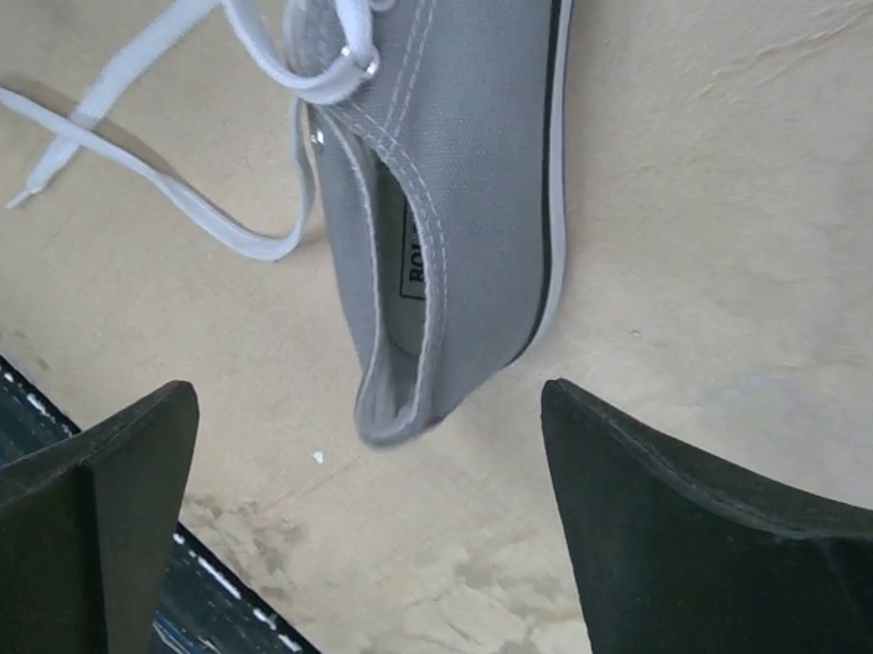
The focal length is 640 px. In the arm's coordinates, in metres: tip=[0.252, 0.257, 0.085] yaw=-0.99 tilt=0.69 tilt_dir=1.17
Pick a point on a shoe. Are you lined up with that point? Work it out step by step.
Shoe: pixel (420, 66)
Going straight down, the gripper lands at: (376, 382)
Gap right in the picture ≈ 0.002 m
Gap up in the picture ≈ 0.072 m
Picture right, in the arm's axes = (cos(yaw), sin(yaw)) = (cos(-0.99), sin(-0.99)) = (0.549, -0.836)
Picture up, in the arm's axes = (-sin(yaw), cos(yaw)) = (0.836, 0.549)
Move = gap right · picture right + gap up · picture up = 0.002 · (0.549, -0.836) + 0.072 · (0.836, 0.549) = (0.061, 0.038) m
Goal = tip + move = (0.252, 0.257) + (0.061, 0.038) = (0.313, 0.295) m
Distance to move = √(0.061² + 0.038²) = 0.072 m
Lined up (within 0.02 m)? 0.072 ≥ 0.02, so no
